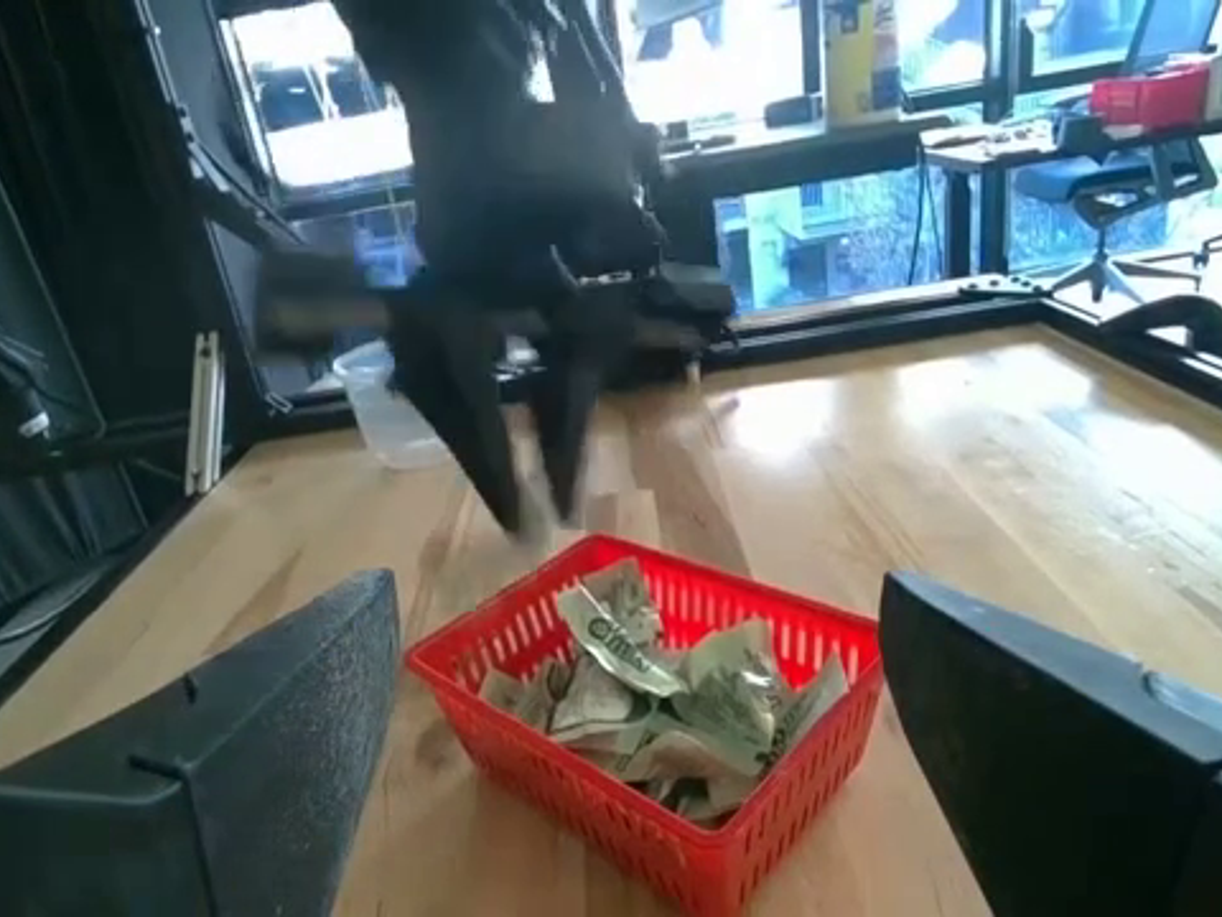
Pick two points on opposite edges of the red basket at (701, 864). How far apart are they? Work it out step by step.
Real size ≈ 15.1 cm
Edges: (514, 585), (825, 798)
Size in pixels = √((825 - 514)² + (798 - 585)²) = 377 px
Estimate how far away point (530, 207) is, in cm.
28.9
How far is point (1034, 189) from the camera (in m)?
2.802
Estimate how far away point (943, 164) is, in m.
2.396
